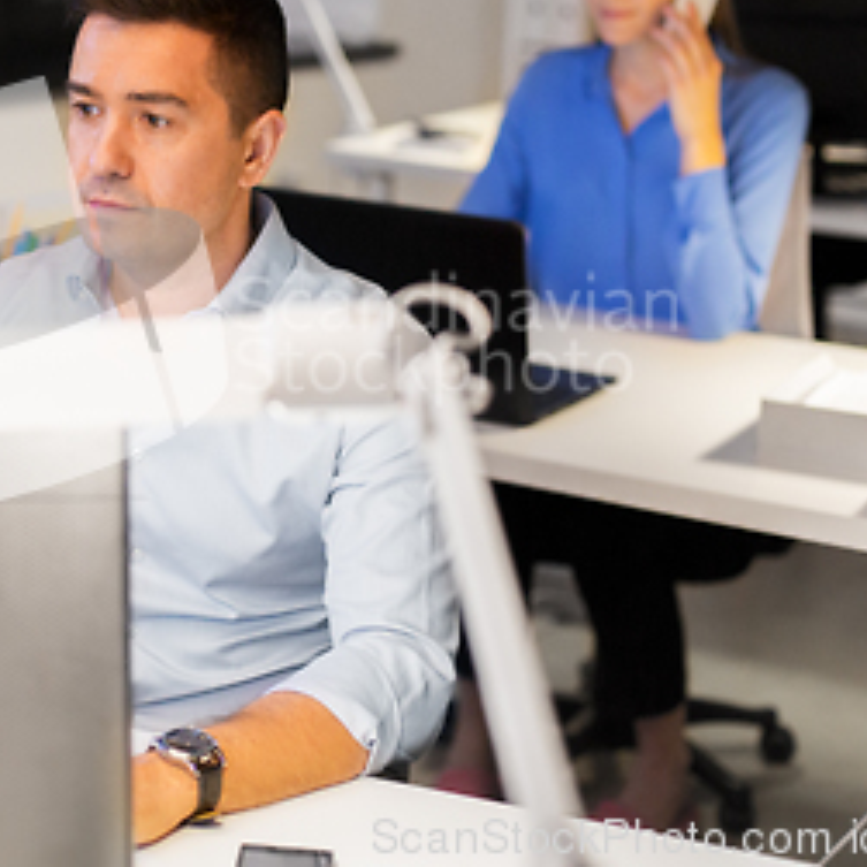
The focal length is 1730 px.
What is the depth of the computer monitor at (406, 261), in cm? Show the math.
Opposite edges: (276, 188), (521, 426)
True span ≈ 37.8 cm
Span in the image = √((521 − 276)² + (426 − 188)²) = 342 px
Distance from the camera = focal length × true span ÷ span in the image = 1730 × 37.8 ÷ 342 = 191.2 cm
